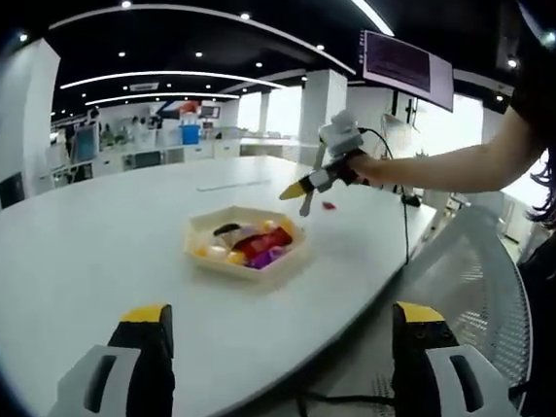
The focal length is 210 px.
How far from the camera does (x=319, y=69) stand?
389.5cm

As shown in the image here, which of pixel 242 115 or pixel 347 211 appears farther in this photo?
pixel 242 115

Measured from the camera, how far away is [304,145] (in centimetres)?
373.9

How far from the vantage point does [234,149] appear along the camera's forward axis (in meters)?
2.686

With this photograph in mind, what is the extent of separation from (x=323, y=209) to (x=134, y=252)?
1.552 feet

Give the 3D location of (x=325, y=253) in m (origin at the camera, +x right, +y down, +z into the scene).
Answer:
(0.085, 0.080, 0.359)

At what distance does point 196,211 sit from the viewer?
481 mm

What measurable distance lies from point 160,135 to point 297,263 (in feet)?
8.249

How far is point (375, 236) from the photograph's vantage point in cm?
43.4

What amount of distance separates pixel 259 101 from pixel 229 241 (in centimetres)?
603.3

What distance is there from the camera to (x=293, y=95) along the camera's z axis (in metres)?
5.048

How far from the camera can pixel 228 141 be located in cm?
283.6

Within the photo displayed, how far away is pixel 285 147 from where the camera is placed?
342.7cm

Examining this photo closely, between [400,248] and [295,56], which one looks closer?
[400,248]

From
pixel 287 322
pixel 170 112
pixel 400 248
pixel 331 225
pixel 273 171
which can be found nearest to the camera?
pixel 287 322

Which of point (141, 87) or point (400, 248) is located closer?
point (400, 248)

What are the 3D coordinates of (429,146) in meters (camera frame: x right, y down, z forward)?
(3.110, -1.336, 3.270)

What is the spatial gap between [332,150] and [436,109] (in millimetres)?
4568

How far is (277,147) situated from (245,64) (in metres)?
2.818

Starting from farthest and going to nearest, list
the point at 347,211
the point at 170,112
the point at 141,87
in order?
the point at 170,112 > the point at 141,87 > the point at 347,211

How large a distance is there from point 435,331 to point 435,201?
8.203 feet

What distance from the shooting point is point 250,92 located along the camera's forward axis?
5516 millimetres

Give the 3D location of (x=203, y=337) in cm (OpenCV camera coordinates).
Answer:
(-8.0, 13.6, 17.7)
